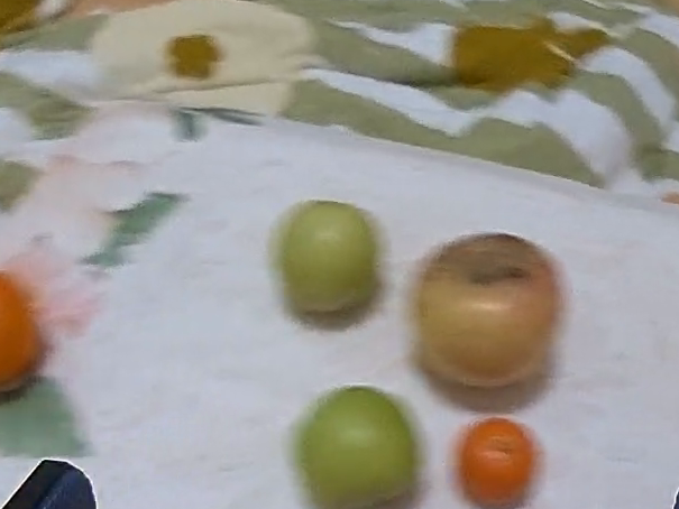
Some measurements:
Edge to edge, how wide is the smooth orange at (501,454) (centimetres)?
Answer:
~3.4 cm
